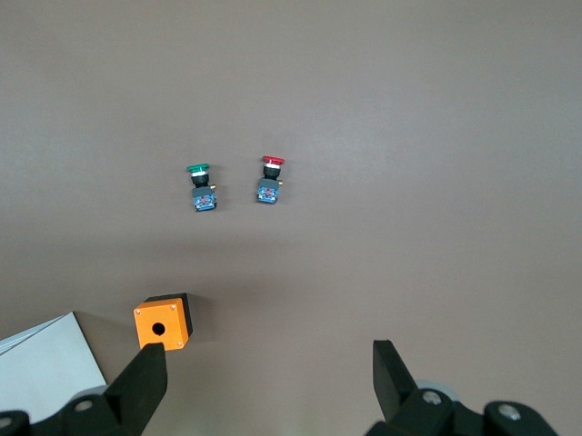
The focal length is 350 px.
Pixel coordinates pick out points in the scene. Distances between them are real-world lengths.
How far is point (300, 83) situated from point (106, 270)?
482 millimetres

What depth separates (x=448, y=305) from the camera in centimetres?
65.4

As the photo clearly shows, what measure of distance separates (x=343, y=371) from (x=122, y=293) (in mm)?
437

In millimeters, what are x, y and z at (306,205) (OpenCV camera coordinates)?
(23, -24, 630)

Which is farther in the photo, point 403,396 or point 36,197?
point 36,197

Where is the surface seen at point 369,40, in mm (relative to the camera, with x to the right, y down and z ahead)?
(131, -307, 600)

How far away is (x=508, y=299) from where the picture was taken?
655mm

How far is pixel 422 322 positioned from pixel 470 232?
0.191 metres

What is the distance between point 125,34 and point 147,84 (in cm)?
9.0

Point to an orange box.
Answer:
[163, 324]

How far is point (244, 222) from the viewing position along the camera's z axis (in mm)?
631

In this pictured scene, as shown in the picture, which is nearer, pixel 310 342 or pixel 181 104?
pixel 181 104

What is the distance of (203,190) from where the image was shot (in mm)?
599

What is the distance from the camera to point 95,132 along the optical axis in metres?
0.610

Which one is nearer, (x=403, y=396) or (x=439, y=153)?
(x=403, y=396)

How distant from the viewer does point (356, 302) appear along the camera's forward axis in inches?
25.63

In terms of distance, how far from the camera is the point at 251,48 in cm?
59.9

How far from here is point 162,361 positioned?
0.147 metres
